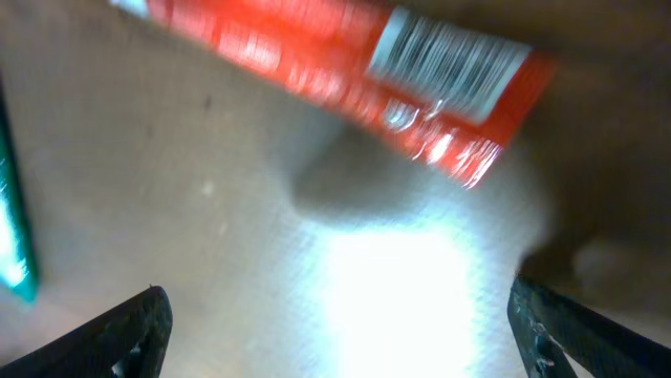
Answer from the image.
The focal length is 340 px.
- camera depth of pixel (x=278, y=137) (cm): 11.8
- pixel (x=278, y=344) range from camera (cm): 15.1
- depth of pixel (x=464, y=292) (cm): 10.5
- closer to viewer pixel (x=300, y=293) vs pixel (x=479, y=132): pixel (x=479, y=132)
- pixel (x=506, y=78) z-depth (cm): 8.4
- measured depth of pixel (x=476, y=42) (cm): 8.4
